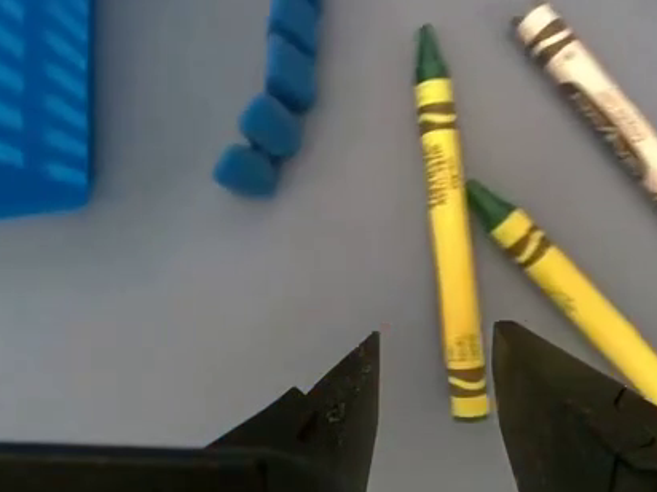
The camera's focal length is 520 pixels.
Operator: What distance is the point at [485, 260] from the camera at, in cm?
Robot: 12.0 cm.
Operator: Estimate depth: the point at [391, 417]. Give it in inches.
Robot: 4.8 in.
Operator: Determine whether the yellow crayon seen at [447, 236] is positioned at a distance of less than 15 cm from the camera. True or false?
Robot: True.
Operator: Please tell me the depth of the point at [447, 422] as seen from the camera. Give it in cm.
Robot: 12.0 cm.
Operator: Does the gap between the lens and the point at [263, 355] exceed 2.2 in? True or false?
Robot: True.
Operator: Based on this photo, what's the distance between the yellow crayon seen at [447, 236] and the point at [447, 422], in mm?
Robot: 45 mm.
